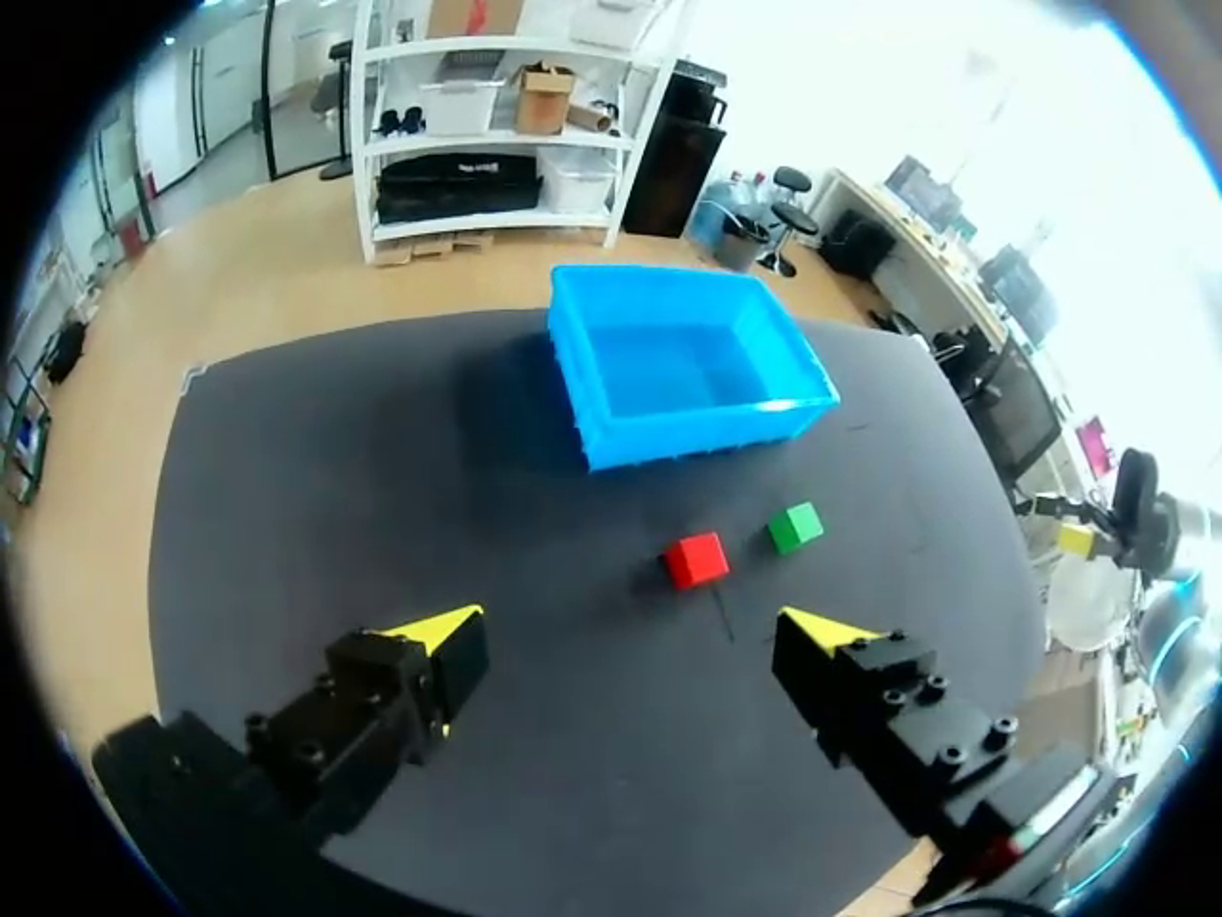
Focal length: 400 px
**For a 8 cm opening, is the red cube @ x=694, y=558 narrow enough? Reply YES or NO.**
YES

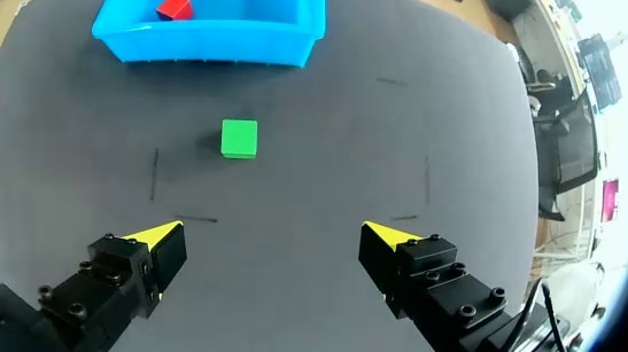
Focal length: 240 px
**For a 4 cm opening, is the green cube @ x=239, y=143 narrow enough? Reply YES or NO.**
YES

